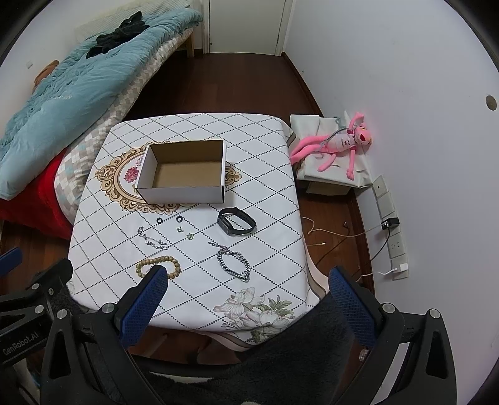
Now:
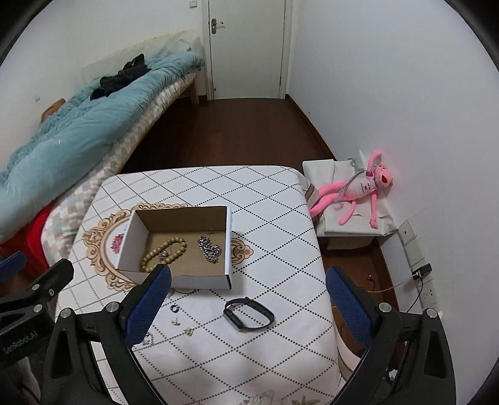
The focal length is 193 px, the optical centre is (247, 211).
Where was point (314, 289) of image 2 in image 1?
[287, 207]
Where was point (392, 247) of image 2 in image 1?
[366, 199]
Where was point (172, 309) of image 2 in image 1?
[177, 220]
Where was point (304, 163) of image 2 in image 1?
[292, 116]
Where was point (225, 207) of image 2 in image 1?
[221, 141]
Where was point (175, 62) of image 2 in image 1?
[173, 19]
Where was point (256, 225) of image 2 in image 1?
[244, 157]
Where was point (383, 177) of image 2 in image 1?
[361, 135]
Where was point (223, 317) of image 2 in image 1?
[217, 224]
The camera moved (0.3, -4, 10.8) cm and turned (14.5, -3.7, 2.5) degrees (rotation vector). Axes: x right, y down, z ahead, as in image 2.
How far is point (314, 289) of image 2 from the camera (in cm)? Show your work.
Match in image 1: (287, 207)
Lens distortion: too large to triangulate
Estimated depth ≈ 29.3 cm
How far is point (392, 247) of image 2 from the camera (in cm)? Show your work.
Match in image 1: (366, 199)
Lens distortion: too large to triangulate
Estimated depth ≈ 63.7 cm
